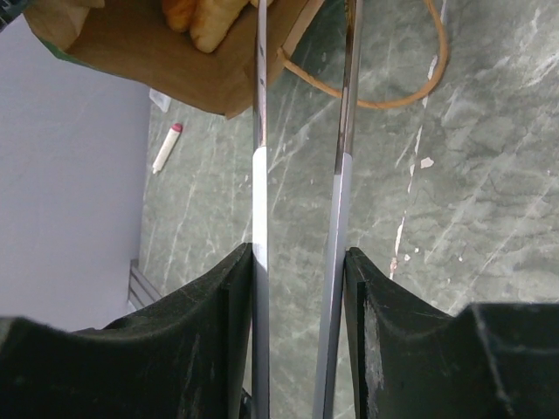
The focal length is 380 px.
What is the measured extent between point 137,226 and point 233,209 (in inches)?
13.16

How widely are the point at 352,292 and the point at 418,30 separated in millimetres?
191

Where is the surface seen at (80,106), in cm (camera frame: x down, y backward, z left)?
(-15.2, -58.6, 29.2)

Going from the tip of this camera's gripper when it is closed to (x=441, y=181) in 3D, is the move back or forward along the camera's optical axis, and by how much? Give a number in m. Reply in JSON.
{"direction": "forward", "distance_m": 0.064}

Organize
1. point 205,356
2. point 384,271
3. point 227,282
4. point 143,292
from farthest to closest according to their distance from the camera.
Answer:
point 143,292, point 384,271, point 227,282, point 205,356

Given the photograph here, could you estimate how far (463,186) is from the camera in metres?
0.20

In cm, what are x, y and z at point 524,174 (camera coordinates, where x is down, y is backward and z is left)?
(-1.8, -17.6, -12.2)

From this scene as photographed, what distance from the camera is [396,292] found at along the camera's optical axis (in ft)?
0.30

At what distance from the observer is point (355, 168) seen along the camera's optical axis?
0.27m

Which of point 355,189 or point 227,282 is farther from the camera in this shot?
point 355,189

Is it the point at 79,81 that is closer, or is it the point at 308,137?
the point at 308,137

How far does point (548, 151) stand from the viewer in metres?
0.17

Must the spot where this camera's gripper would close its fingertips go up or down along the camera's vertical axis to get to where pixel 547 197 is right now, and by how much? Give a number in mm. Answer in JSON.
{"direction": "up", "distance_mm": 24}

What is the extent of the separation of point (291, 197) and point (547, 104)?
20.3 centimetres

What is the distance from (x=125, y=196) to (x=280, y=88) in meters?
0.41

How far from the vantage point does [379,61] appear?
251 mm

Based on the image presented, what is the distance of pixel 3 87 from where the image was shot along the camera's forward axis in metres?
0.53

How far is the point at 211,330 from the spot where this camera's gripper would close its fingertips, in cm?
7.0

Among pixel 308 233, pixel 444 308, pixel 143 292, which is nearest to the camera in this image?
pixel 444 308

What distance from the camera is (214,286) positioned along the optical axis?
0.10 meters

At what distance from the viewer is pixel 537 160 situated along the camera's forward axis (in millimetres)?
171

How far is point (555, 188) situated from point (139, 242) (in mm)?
645

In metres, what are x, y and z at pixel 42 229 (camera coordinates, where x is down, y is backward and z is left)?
(0.029, -0.598, 0.352)

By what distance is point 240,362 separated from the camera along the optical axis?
11.4 centimetres

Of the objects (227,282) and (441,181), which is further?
(441,181)

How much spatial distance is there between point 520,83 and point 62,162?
0.60 metres

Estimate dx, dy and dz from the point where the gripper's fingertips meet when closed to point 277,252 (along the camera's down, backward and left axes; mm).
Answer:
(21, -195, 10)
